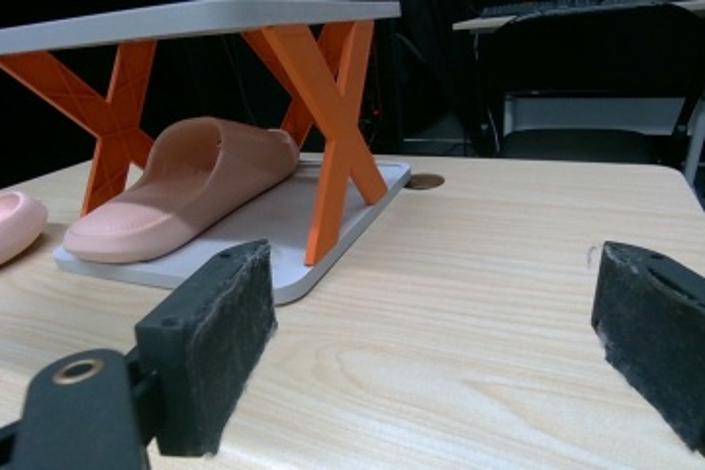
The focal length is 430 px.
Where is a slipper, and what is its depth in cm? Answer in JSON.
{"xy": [128, 224], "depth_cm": 31.4}
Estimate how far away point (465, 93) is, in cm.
221.6
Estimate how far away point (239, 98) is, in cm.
168.0
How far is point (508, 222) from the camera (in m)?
0.355
